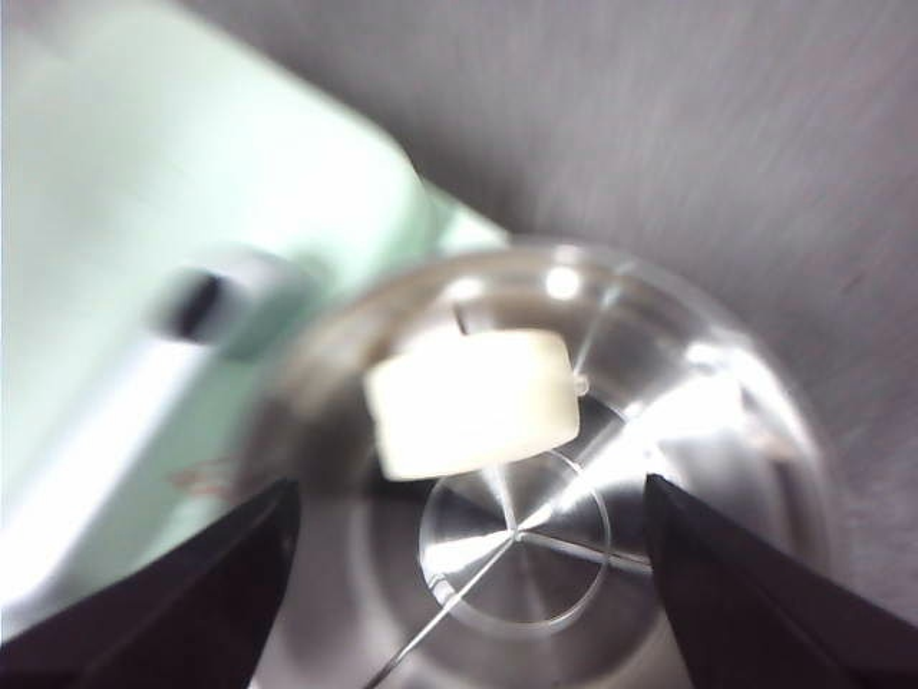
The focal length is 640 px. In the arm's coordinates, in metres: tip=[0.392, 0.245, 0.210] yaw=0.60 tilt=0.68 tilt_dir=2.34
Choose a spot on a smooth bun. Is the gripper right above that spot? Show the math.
Smooth bun: at (474, 402)
Where the gripper would land: (507, 516)
Offset right in the picture ≈ -0.005 m
Offset up in the picture ≈ 0.026 m
Picture right, in the arm's axes = (cos(yaw), sin(yaw)) = (cos(0.60), sin(0.60)) = (0.825, 0.565)
Picture up, in the arm's axes = (-sin(yaw), cos(yaw)) = (-0.565, 0.825)
Move = offset right × picture right + offset up × picture up = -0.005 × (0.825, 0.565) + 0.026 × (-0.565, 0.825) = (-0.019, 0.019) m
Target = tip + move = (0.392, 0.245) + (-0.019, 0.019) = (0.373, 0.264) m
Length of the move = √((-0.019)² + 0.019²) = 0.027 m
Lined up (within 0.02 m)? 0.027 ≥ 0.02, so no
